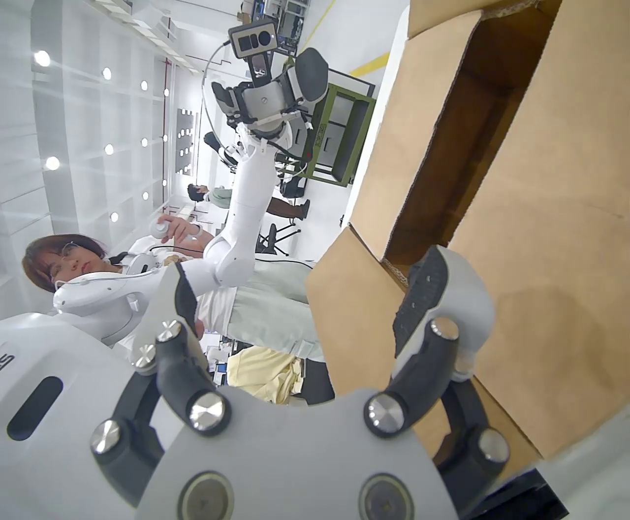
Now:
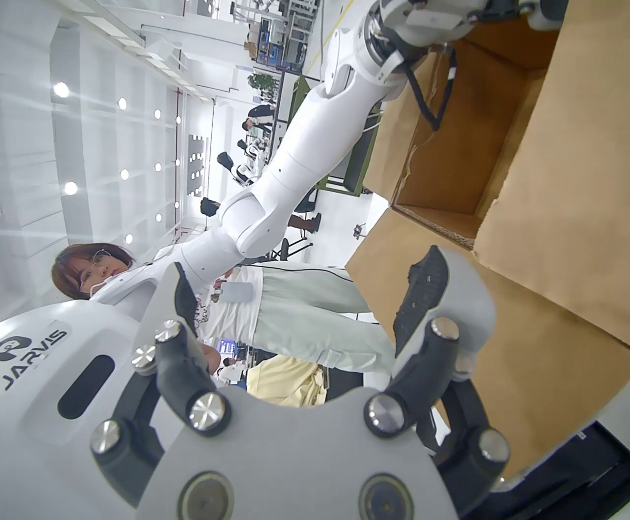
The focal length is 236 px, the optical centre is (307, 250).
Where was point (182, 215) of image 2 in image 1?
[171, 194]
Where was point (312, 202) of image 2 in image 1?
[302, 187]
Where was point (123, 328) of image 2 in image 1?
[73, 347]
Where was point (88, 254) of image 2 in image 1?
[57, 247]
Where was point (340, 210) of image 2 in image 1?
[327, 198]
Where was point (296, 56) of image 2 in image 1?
[291, 31]
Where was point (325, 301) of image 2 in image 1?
[301, 297]
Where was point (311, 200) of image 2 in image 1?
[300, 186]
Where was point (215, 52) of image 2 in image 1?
[206, 22]
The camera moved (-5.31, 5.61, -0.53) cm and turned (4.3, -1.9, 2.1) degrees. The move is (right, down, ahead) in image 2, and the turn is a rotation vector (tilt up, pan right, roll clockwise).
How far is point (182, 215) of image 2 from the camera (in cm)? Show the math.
Same point in image 1: (171, 194)
Lens distortion: small
Without the rotation = (171, 194) rotated by (-4.3, 1.9, -2.1) degrees = (181, 218)
Parallax in y = 218 - 215 = 3 px, too small to triangulate
Estimated depth ~ 621.1 cm
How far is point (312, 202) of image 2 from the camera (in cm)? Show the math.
Same point in image 1: (302, 187)
Lens distortion: small
Without the rotation = (302, 187) rotated by (-4.3, 1.9, -2.1) degrees = (308, 206)
Parallax in x = 308 - 312 = -4 px, too small to triangulate
Estimated depth ~ 323.1 cm
